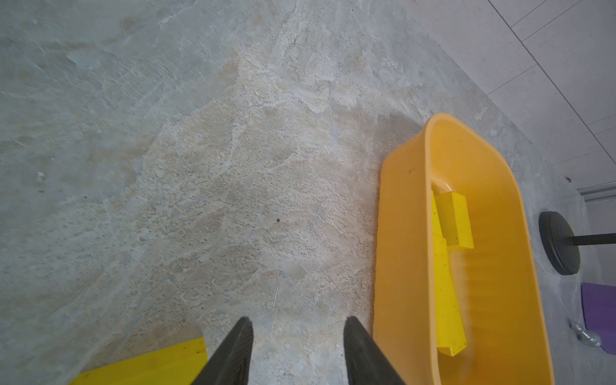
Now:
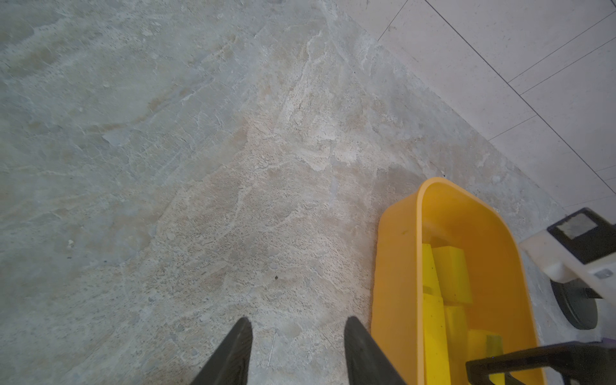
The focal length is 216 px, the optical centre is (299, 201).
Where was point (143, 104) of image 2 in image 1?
[112, 22]
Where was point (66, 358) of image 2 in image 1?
[51, 299]
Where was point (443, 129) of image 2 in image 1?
[444, 79]
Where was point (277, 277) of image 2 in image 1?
[279, 220]
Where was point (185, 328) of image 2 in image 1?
[183, 269]
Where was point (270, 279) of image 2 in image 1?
[272, 222]
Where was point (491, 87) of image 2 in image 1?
[494, 33]
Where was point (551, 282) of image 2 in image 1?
[541, 232]
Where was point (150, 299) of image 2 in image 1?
[142, 239]
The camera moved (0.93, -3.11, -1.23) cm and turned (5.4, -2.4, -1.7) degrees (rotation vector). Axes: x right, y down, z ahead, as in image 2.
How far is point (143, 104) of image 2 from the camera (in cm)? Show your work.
In image 1: (112, 22)
Lens distortion: small, but non-square pixels can throw off triangulation
Depth: about 18.1 cm
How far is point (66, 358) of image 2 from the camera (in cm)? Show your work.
In image 1: (51, 299)
Lens distortion: small, but non-square pixels can throw off triangulation
Depth: about 12.2 cm
